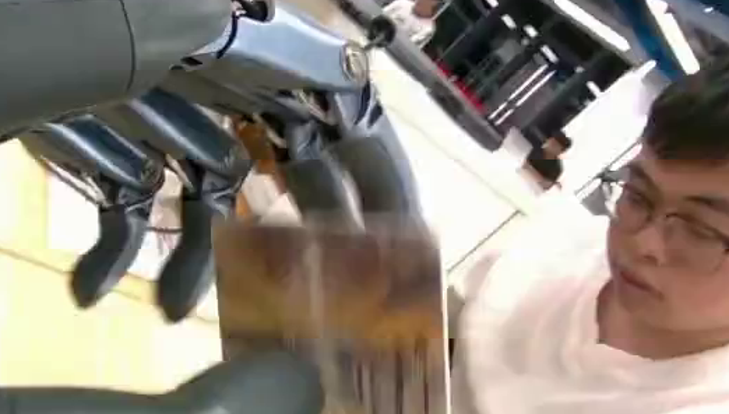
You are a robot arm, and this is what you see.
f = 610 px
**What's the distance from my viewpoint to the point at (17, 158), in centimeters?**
Roughly 45.2 cm.

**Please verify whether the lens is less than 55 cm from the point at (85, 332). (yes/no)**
yes

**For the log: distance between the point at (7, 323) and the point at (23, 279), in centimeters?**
Roughly 4.0 cm in a straight line.

